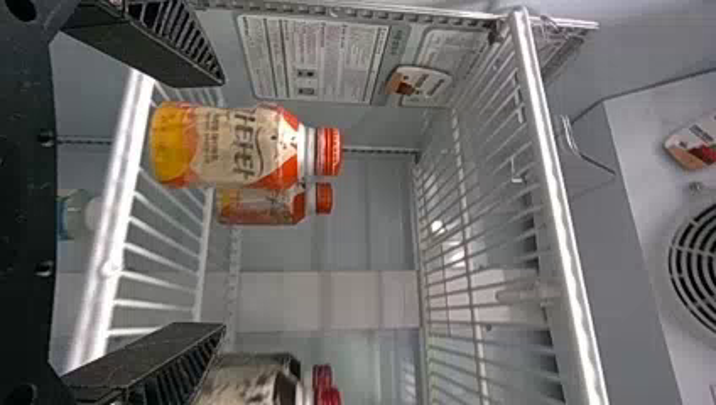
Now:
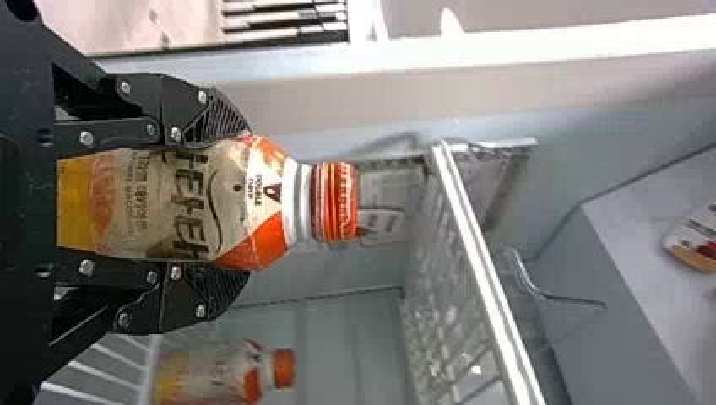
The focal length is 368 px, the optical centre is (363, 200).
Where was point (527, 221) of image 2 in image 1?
[551, 109]
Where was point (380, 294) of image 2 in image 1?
[396, 157]
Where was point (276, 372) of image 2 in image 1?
[318, 200]
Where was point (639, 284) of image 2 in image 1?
[632, 173]
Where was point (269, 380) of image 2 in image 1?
[312, 205]
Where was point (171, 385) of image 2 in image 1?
[231, 196]
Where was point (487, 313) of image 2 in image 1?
[541, 155]
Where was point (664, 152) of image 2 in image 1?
[700, 60]
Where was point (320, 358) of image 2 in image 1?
[336, 203]
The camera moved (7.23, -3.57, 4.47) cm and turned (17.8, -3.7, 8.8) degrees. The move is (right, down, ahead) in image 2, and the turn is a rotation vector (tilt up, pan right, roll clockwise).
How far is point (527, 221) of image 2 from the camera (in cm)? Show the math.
In image 1: (551, 109)
Lens distortion: small
Without the rotation = (551, 109) rotated by (-17.8, 3.7, -8.8) degrees = (566, 194)
Shift in x = 566 - 527 = 39 px
Pixels from centre = 566 - 363 = 203 px
Depth = (focal length × move right - pixels from centre × move ahead) / shift = (368 × 7.23 - 203 × 4.47) / 39 = (2660.64 - 907.41) / 39 = 1753.23 / 39 = 45.0 cm
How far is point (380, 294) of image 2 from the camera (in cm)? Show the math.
In image 1: (396, 157)
Lens distortion: small
Without the rotation = (396, 157) rotated by (-17.8, 3.7, -8.8) degrees = (422, 266)
Shift in x = 422 - 380 = 42 px
Pixels from centre = 422 - 363 = 59 px
Depth = (focal length × move right - pixels from centre × move ahead) / shift = (368 × 7.23 - 59 × 4.47) / 42 = (2660.64 - 263.73) / 42 = 2396.91 / 42 = 57.1 cm
